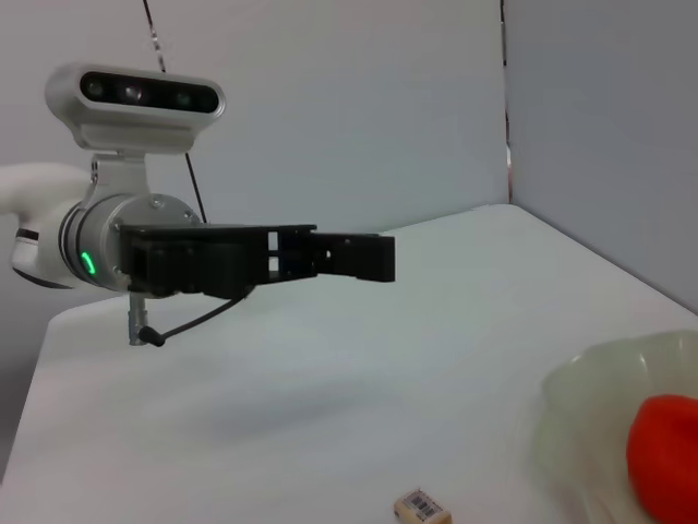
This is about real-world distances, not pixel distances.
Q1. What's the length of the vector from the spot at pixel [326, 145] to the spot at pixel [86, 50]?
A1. approx 28.3 centimetres

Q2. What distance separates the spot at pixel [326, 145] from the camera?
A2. Looks like 81.3 centimetres.

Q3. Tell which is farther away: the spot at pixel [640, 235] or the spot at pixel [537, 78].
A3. It's the spot at pixel [537, 78].

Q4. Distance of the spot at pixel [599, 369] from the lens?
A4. Estimated at 46.2 centimetres.

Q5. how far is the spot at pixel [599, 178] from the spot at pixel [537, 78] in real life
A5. Looks like 14.9 centimetres.

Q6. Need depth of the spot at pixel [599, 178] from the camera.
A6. Somewhere near 69.2 centimetres.

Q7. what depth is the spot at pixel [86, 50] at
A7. About 70.9 centimetres from the camera.

